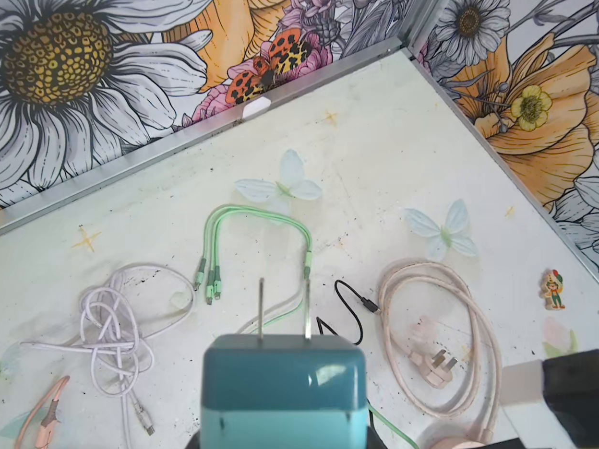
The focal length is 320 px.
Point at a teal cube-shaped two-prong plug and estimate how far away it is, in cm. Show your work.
Location: (282, 385)
Endpoints: (200, 442), (366, 443)
Size in the image = √((366 − 200)² + (443 − 442)²) = 166 px
True size ≈ 4.0 cm
Depth = focal length × true size / size in the image = 320 × 4.0 / 166 = 7.7 cm
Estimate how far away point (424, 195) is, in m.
0.482
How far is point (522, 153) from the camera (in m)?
0.560
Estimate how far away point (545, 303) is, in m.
0.457
